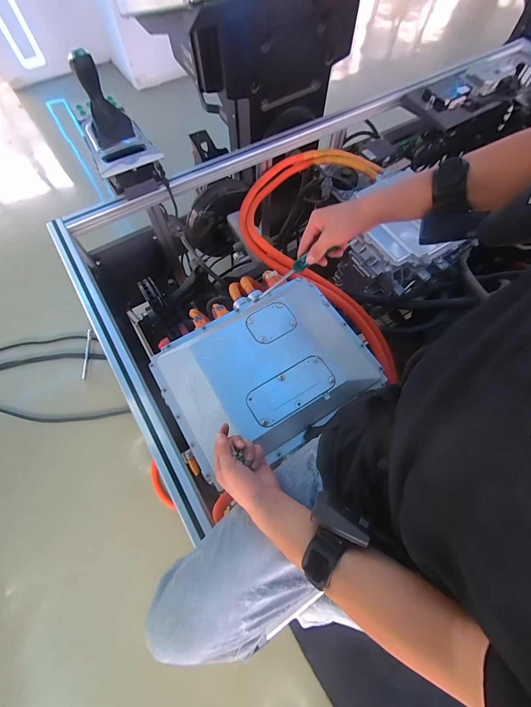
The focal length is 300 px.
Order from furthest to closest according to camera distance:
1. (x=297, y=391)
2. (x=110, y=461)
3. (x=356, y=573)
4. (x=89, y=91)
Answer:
(x=110, y=461)
(x=89, y=91)
(x=297, y=391)
(x=356, y=573)

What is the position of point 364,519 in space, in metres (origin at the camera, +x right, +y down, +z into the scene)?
(0.117, 0.196, 0.349)

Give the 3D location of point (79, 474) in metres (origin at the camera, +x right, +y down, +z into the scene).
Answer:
(-1.034, 0.674, 1.643)

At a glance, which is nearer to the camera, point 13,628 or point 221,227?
point 221,227

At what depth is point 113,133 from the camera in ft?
2.30

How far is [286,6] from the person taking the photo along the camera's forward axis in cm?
76.7

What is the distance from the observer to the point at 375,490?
0.37 m

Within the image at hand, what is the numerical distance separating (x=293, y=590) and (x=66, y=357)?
4.283ft

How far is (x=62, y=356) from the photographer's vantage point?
1.29 meters

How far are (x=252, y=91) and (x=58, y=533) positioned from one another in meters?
2.08

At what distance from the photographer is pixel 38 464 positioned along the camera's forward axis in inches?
59.48

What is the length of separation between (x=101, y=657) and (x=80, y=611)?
22.1 cm

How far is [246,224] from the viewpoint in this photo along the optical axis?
81.8 centimetres

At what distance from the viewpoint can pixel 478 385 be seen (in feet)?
0.74

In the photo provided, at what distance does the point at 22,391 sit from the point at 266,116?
1.41 metres

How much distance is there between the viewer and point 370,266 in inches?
30.28

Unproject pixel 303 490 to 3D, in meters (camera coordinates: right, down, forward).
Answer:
(0.055, 0.198, 0.428)

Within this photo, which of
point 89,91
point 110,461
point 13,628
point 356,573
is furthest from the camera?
point 110,461

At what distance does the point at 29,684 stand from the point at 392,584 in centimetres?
184.4

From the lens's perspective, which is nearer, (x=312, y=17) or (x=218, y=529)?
(x=218, y=529)

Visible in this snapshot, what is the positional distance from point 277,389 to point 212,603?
0.32 m

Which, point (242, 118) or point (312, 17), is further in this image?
point (242, 118)

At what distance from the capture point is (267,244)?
2.545 ft
